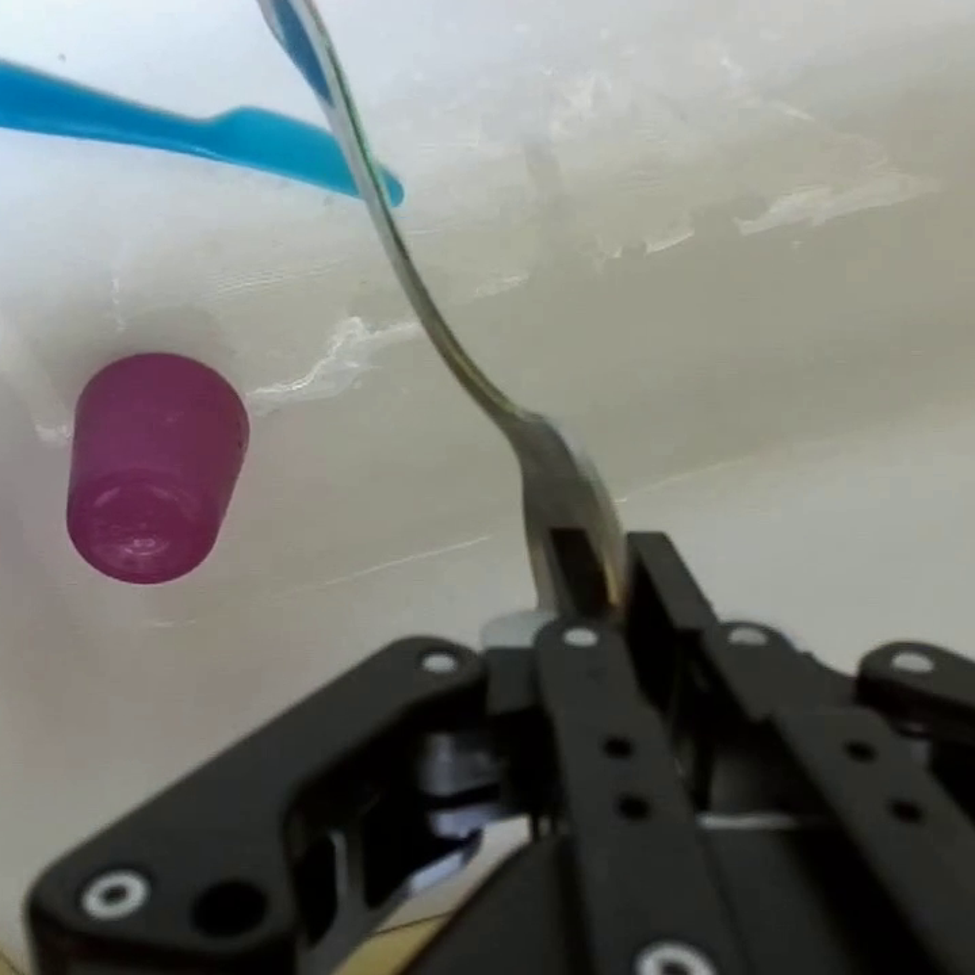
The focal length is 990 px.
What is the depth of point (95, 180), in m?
0.394
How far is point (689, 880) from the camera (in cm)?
7.7
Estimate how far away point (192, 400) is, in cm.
42.1
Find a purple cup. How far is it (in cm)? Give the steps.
Location: (163, 424)
Opposite edges: (72, 461), (237, 475)
Size in pixels = √((237 − 72)² + (475 − 461)²) = 166 px
Physical size ≈ 6.6 cm
Distance = focal length × physical size / size in pixels = 990 × 6.6 / 166 = 39.4 cm
